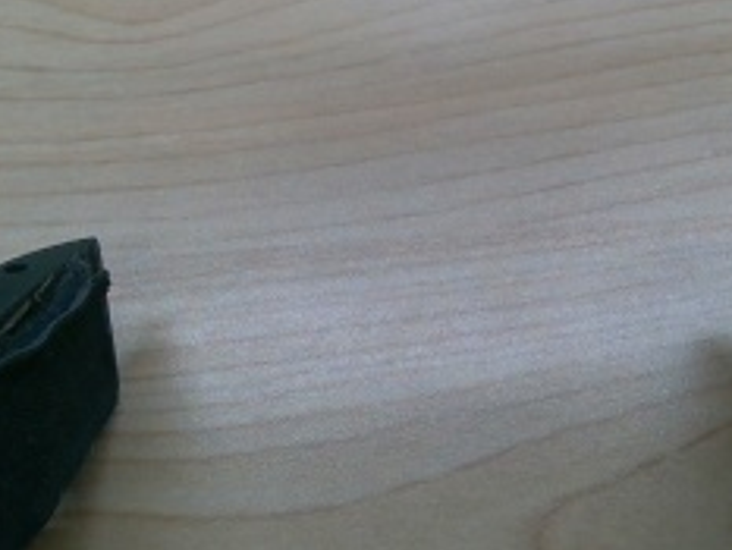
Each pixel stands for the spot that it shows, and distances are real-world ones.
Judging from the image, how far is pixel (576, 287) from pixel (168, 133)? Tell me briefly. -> Best guess: 7.3 cm.
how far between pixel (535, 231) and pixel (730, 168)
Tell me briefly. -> My estimate is 3.6 cm.
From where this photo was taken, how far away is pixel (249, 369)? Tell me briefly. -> It's roughly 10.1 cm from the lens.
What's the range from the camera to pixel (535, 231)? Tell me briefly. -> About 10.9 cm from the camera.
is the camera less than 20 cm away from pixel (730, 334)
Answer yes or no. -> yes
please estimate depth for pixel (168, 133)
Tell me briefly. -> Pixel (168, 133) sits about 11.8 cm away.
